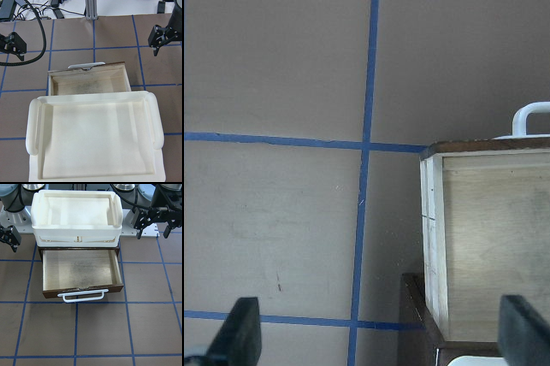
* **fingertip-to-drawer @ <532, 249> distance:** 29.1 cm
